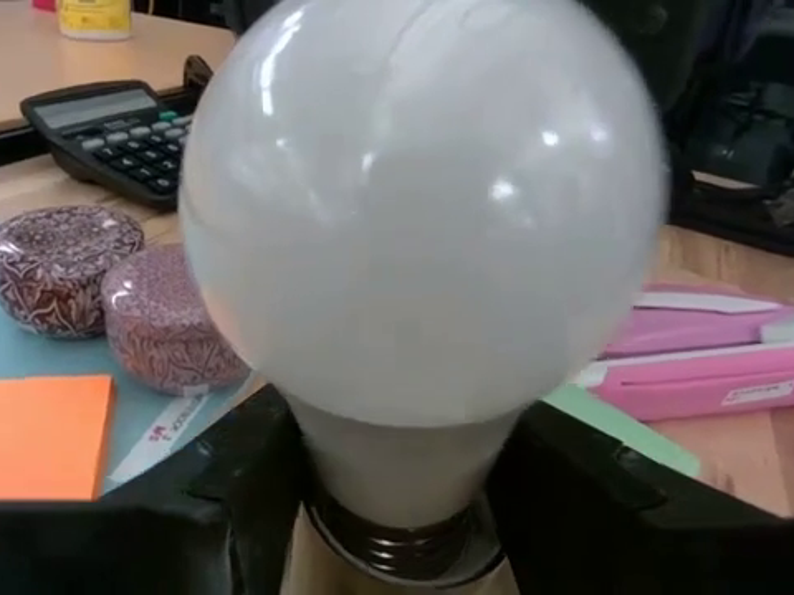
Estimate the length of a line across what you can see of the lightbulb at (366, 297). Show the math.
Real size ≈ 5.0 cm
Edge pixels: (202, 297), (636, 297)
Apparent size = 636 − 202 = 434 px
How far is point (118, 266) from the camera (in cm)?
20.0
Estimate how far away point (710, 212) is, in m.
0.389
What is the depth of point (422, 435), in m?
0.066
